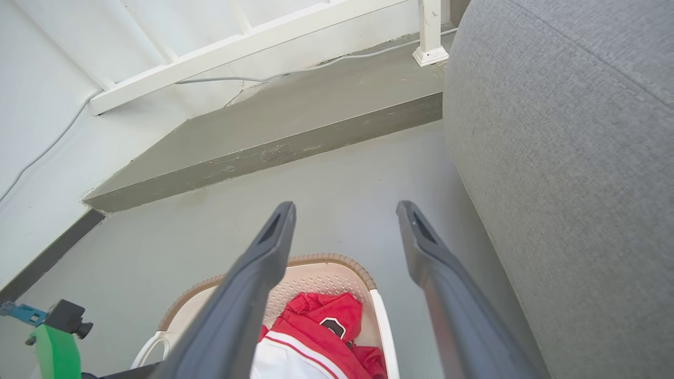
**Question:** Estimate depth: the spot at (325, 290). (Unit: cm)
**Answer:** 35.1

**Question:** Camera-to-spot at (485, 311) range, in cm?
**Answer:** 6.2

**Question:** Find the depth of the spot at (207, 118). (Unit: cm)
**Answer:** 76.9

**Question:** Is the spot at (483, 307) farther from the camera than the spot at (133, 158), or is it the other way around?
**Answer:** spot at (133, 158)

